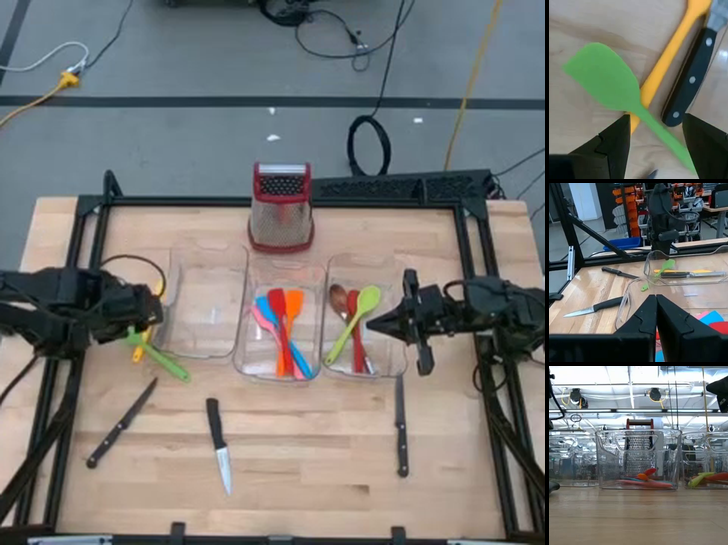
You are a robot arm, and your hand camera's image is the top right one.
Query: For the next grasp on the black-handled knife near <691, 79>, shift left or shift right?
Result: Right, no doubt.
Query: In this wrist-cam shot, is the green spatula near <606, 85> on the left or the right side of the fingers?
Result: Left, no doubt.
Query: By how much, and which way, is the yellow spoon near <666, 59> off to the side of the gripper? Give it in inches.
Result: 0.5 inches right, approximately.
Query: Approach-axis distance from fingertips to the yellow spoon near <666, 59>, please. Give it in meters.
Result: Approx. 0.047 meters.
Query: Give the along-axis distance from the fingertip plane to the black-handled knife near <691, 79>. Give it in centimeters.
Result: It's 4.4 centimeters.
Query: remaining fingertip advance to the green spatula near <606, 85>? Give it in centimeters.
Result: Approx. 2.5 centimeters.
